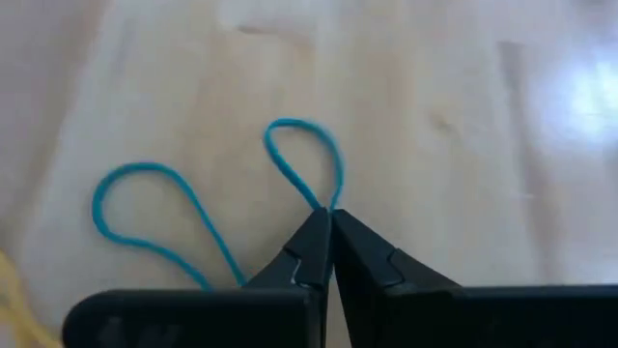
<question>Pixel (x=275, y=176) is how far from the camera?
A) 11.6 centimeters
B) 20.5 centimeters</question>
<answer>A) 11.6 centimeters</answer>
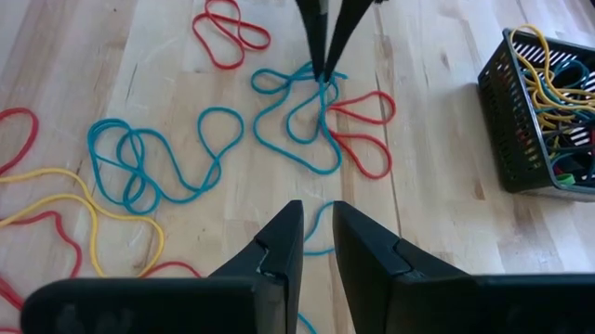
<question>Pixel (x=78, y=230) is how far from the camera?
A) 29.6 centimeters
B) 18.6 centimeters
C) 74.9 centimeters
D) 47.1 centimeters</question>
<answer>B) 18.6 centimeters</answer>
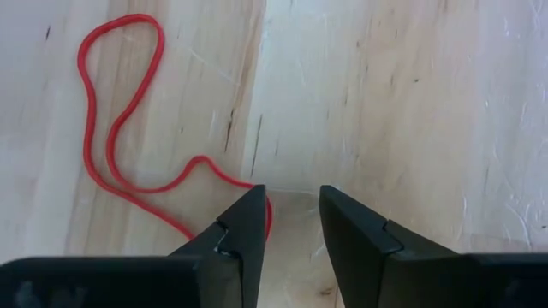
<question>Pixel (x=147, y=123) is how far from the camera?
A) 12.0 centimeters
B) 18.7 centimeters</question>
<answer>A) 12.0 centimeters</answer>
